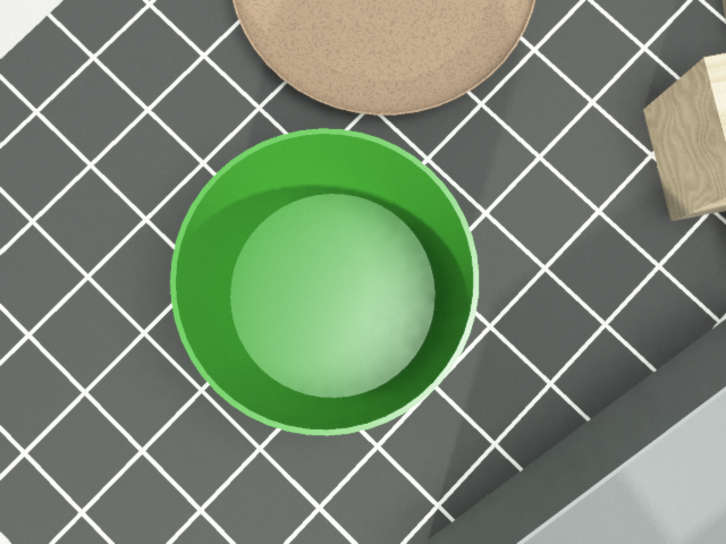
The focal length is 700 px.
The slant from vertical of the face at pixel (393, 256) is 90 deg.
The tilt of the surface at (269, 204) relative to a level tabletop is 79 deg.
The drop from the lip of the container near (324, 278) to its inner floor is 9 centimetres.
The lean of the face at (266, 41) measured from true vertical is 62 deg.
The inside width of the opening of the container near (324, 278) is 13 centimetres.
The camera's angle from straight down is 6 deg.
